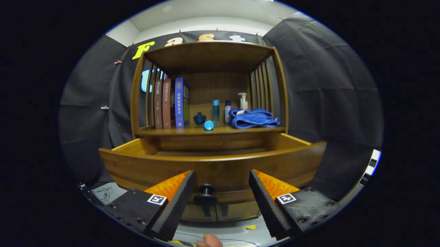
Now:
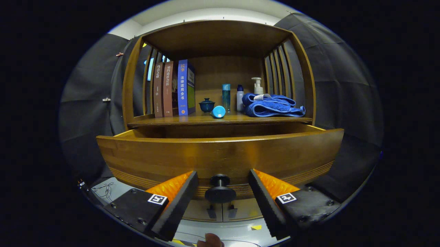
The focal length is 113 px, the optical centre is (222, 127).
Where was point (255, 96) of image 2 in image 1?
[237, 112]
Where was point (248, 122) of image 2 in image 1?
[232, 133]
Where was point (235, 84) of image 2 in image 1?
[223, 99]
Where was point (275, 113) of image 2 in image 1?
[254, 125]
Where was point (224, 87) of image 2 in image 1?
[214, 103]
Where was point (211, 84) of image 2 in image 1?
[203, 98]
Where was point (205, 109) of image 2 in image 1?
[198, 122]
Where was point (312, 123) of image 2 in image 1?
[286, 131]
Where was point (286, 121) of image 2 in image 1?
[263, 131]
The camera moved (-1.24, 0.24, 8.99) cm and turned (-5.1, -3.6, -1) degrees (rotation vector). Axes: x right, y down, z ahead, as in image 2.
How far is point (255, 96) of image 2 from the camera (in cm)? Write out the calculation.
Match in image 1: (237, 112)
Lens distortion: too large to triangulate
Depth by eye ≈ 31.0 cm
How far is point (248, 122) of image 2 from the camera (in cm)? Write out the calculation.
Match in image 1: (232, 133)
Lens distortion: small
With the camera's turn undone = (232, 133) rotated by (5.1, 3.6, 1) degrees = (239, 123)
Parallax in x = 239 - 248 = -9 px, too small to triangulate
Depth by eye ≈ 24.5 cm
